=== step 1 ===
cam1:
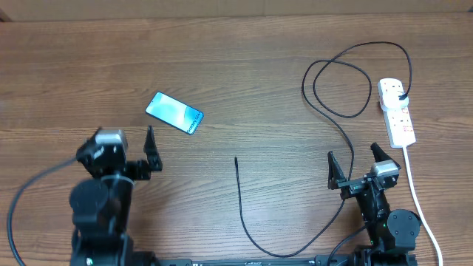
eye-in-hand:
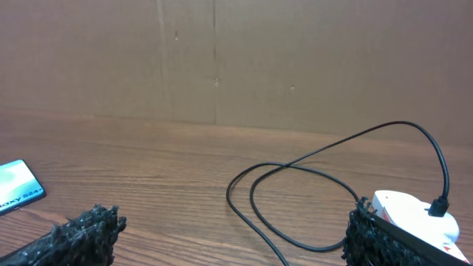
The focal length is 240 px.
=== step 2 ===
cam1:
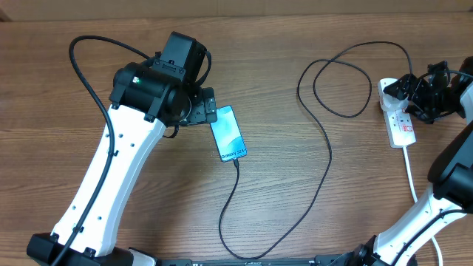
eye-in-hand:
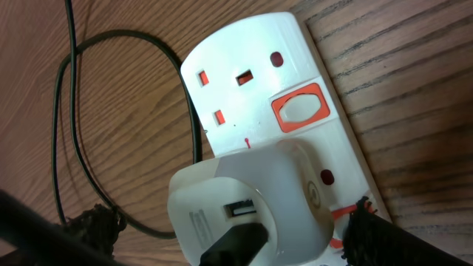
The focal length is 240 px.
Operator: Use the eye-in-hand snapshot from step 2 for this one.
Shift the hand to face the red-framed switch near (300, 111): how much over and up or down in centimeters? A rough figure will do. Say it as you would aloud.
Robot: Three centimetres to the right / four centimetres up
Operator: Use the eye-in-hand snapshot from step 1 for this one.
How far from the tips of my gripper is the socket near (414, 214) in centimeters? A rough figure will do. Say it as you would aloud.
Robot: Twenty-eight centimetres
